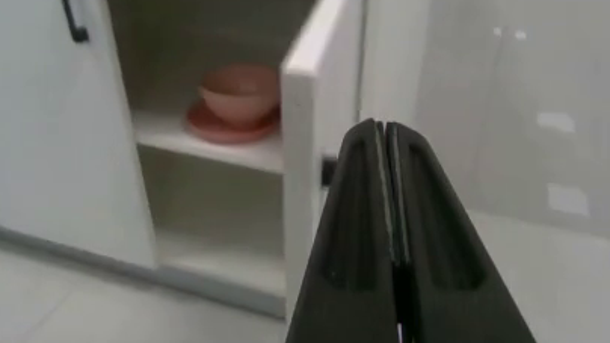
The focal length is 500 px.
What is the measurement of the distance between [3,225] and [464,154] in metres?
1.106

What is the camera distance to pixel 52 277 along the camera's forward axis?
1197 mm

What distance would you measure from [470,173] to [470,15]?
44.0 cm

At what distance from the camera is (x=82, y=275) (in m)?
1.200

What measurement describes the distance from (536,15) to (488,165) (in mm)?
417

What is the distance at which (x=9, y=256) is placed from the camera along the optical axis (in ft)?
4.133

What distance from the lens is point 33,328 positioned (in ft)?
3.551

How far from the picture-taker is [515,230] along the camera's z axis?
1.336m

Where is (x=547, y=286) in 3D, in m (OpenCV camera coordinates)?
(0.590, 0.281, 1.173)

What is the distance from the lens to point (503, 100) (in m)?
1.202

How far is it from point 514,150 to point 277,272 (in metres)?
0.706

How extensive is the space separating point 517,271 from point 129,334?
2.972 feet

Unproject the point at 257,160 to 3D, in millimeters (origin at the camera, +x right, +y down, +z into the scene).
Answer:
(-77, -18, 818)

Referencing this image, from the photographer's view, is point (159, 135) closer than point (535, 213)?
Yes

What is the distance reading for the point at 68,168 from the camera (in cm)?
93.7

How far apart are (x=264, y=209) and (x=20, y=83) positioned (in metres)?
0.553

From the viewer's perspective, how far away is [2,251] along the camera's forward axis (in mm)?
1270

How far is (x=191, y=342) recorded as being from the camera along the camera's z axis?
41.22 inches

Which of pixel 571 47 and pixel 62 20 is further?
pixel 571 47

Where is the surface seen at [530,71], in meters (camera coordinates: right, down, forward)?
(0.542, -0.240, 1.141)

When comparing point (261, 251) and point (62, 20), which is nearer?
point (62, 20)
